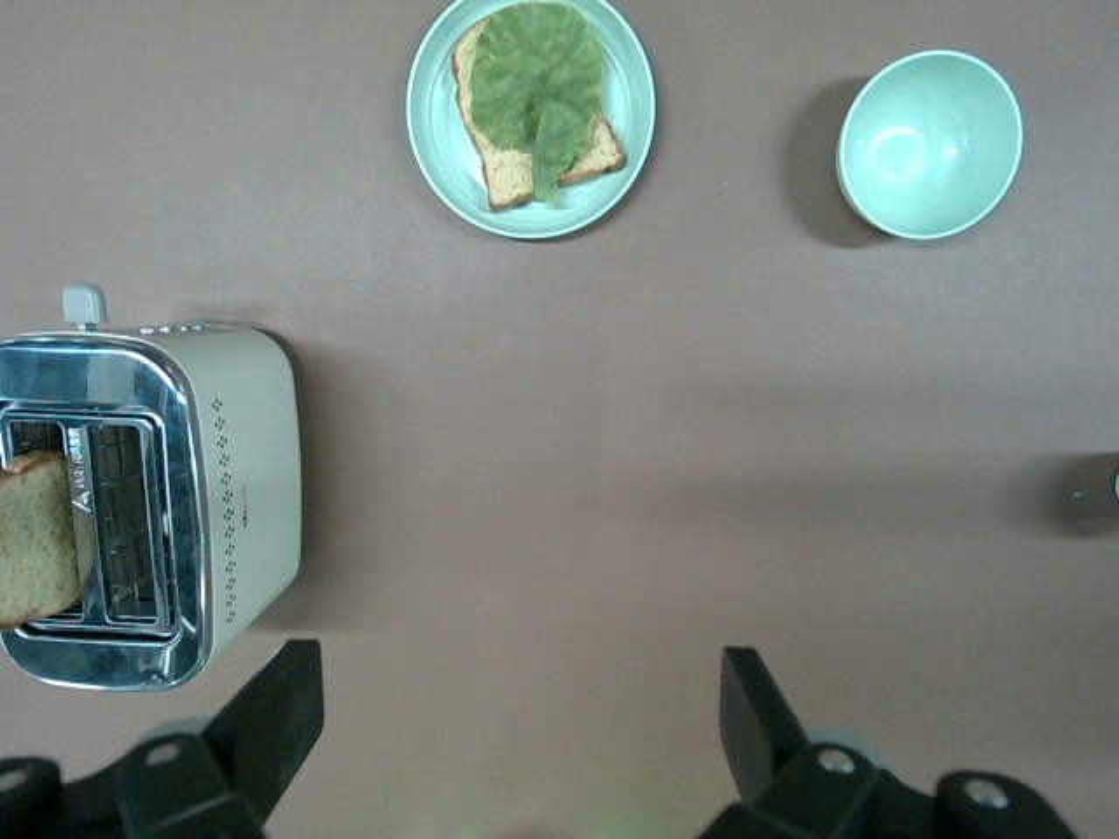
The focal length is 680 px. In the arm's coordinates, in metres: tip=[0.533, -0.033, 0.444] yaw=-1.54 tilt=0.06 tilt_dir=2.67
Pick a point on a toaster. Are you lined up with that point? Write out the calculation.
Toaster: at (172, 420)
Spot straight below the gripper: (569, 423)
Gap right in the image ≈ -0.251 m
Gap up in the image ≈ 0.031 m
Image right, in the arm's axes = (cos(yaw), sin(yaw)) = (cos(-1.54), sin(-1.54)) = (0.031, -1.000)
Image up, in the arm's axes = (-sin(yaw), cos(yaw)) = (1.000, 0.031)
Move = gap right × image right + gap up × image up = -0.251 × (0.031, -1.000) + 0.031 × (1.000, 0.031) = (0.023, 0.252) m
Target = tip + move = (0.533, -0.033) + (0.023, 0.252) = (0.556, 0.219) m
Distance to move = √(0.023² + 0.252²) = 0.253 m
Lined up (within 0.02 m)? 0.253 ≥ 0.02, so no
